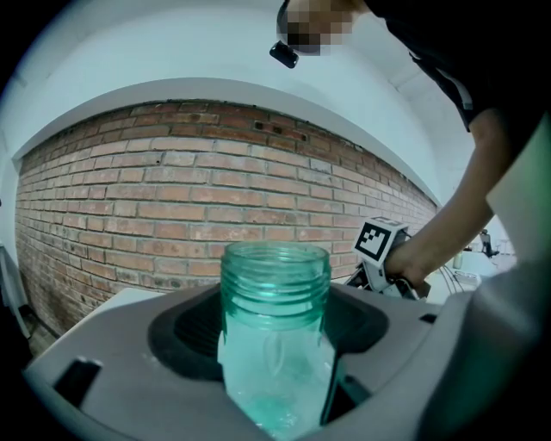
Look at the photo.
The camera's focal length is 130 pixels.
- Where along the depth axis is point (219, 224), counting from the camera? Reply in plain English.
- Measured from the camera, point (219, 224) is 15.4 inches away.
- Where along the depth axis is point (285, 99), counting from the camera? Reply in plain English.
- Measured from the camera, point (285, 99) is 13.6 inches away.
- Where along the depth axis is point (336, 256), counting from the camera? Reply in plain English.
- Measured from the camera, point (336, 256) is 20.9 inches away.
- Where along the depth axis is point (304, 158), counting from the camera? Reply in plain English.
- Measured from the camera, point (304, 158) is 19.2 inches away.
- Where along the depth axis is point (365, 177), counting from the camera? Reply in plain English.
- Measured from the camera, point (365, 177) is 23.9 inches away.
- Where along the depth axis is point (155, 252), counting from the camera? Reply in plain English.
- Measured from the camera, point (155, 252) is 12.7 inches away.
